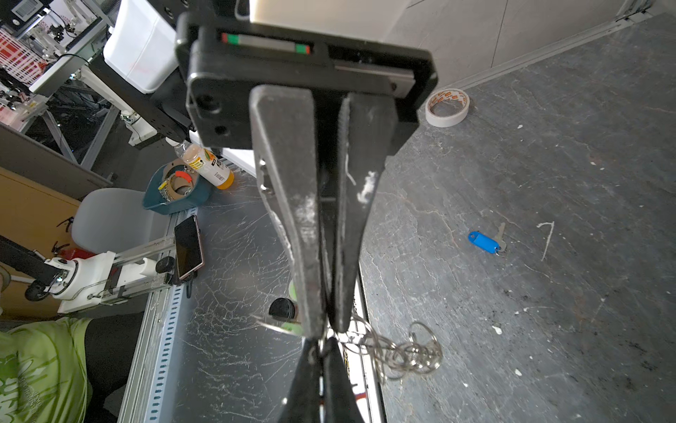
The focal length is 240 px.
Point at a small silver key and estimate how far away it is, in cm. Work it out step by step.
Pixel: (498, 240)
Edges: (499, 226), (500, 252)
Apparent size = sqrt((500 - 499)^2 + (252 - 226)^2) = 26 px
Physical size ≈ 4.3 cm
Depth = focal length * physical size / apparent size = 240 * 4.3 / 26 = 39.7 cm
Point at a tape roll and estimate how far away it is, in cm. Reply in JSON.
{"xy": [449, 94], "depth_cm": 56.4}
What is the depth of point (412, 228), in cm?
47.5
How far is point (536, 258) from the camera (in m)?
0.382
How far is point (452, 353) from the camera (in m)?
0.369
